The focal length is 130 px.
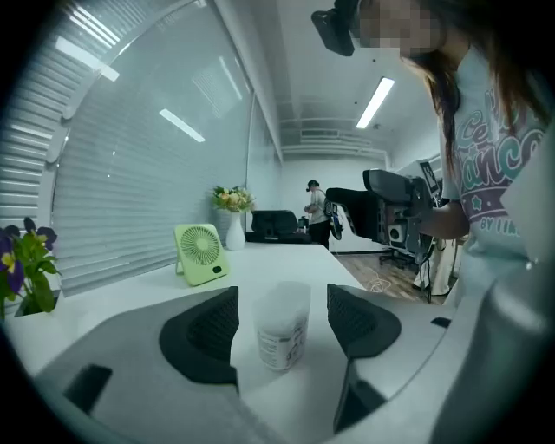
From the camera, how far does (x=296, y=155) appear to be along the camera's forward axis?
333.2 centimetres

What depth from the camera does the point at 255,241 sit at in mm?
945

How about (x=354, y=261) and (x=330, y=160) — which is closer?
(x=354, y=261)

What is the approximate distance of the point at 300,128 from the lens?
2891 millimetres

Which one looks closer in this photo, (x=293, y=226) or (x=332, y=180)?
(x=293, y=226)

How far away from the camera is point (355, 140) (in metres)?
2.66

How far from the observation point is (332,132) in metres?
2.53

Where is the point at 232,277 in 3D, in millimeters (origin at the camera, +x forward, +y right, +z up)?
(339, -136, -154)

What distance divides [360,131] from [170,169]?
374.2 cm

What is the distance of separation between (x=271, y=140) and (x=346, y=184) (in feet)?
7.25

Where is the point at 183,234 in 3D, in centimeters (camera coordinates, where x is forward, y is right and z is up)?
(29.3, -25.4, -3.2)

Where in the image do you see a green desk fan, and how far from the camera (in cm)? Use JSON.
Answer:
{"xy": [201, 251], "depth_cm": 31.4}

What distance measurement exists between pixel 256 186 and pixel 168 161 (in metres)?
0.98

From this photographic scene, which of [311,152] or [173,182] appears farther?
[311,152]

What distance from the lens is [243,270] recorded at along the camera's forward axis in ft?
1.29

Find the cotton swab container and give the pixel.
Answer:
[284,326]

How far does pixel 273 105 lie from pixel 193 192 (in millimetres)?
2514

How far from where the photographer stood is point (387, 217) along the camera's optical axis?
180 millimetres

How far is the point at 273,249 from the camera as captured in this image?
71.0cm
